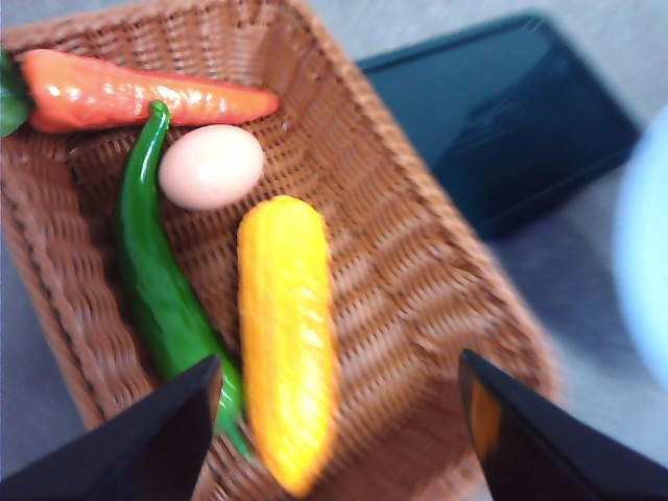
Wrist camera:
A person faces the camera. To push the green pepper at (x=151, y=272) toward the orange-yellow corn, which way should they slide it, their left or right? -> Left
Which side of the red-orange carrot would you tap to send it toward the middle of the picture, left or right? -> Left
Which is horizontally closer to the left edge of the image, the red-orange carrot or the orange-yellow corn? -> The red-orange carrot
With pixel columns counted from the left edge, is the green pepper at (x=151, y=272)'s column minus the centre column negative or positive? -> Negative
Suppose the picture is drawn on a screen starting at its top row. Which shows up first, the orange-yellow corn or the red-orange carrot? -> The red-orange carrot
